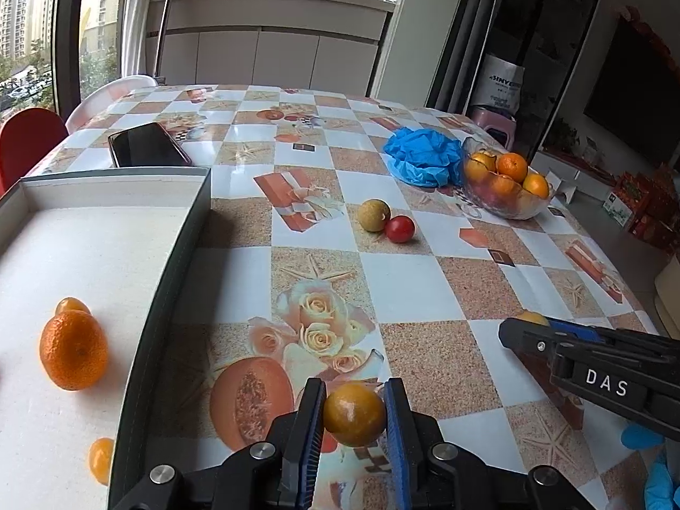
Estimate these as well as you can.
**Question:** Which half of a mirrored copy of this photo contains the dark phone, left or right?
**Answer:** right

**Question:** To drop the dark phone out of the shot soonest, which way should the camera pan, right or left?
**Answer:** right

